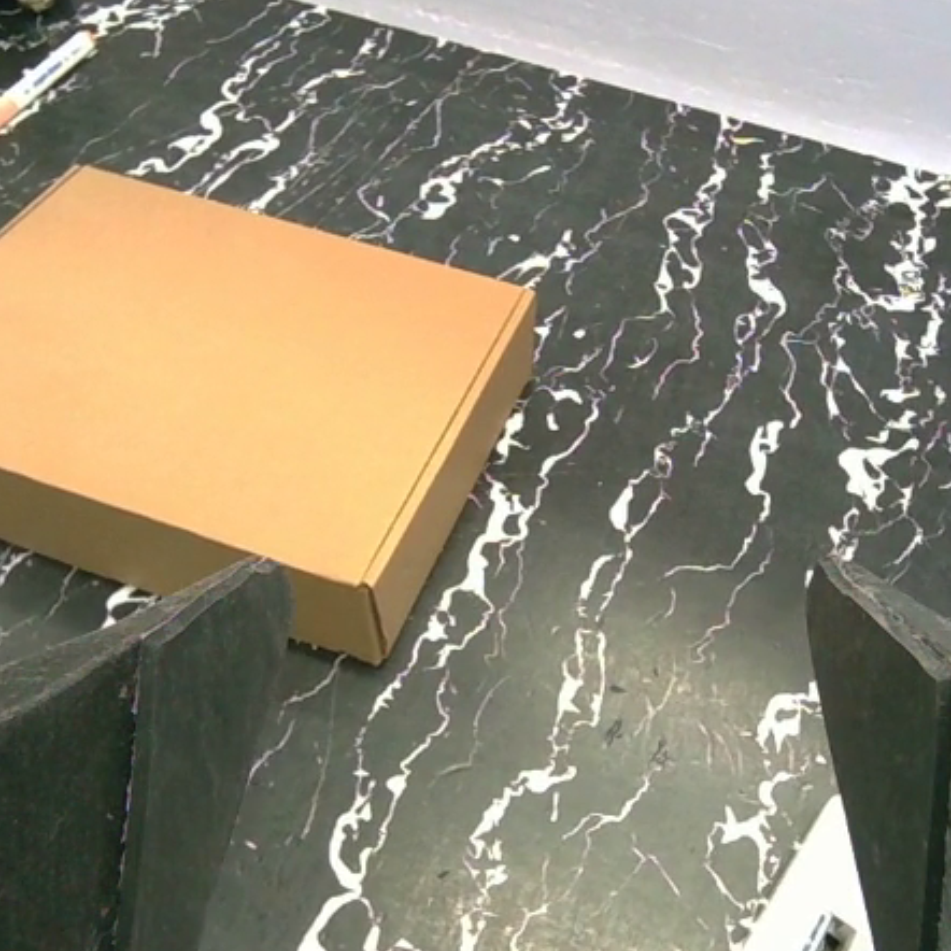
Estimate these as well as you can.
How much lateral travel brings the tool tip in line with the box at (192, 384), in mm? 163 mm left
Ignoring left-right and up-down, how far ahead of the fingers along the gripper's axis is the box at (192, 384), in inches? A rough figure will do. 8 in
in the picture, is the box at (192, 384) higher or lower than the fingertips higher
